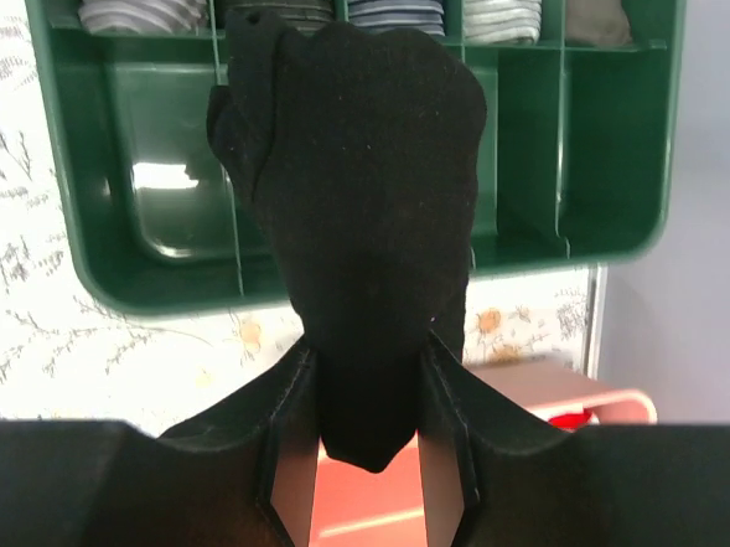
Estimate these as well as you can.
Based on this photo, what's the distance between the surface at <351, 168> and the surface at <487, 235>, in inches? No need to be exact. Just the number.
10
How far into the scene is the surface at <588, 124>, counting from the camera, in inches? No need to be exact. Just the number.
12
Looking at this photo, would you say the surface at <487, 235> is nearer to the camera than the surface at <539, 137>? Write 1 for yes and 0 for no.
0
